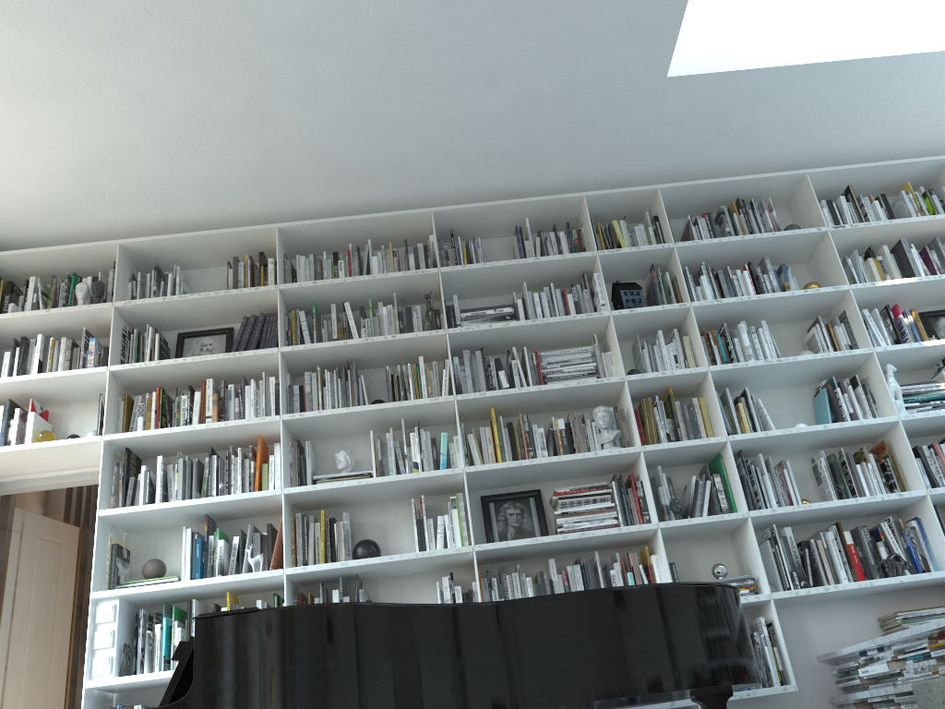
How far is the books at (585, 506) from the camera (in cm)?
394.3
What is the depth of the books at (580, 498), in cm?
396.3
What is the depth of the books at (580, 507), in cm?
393.4
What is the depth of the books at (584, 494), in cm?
396.1
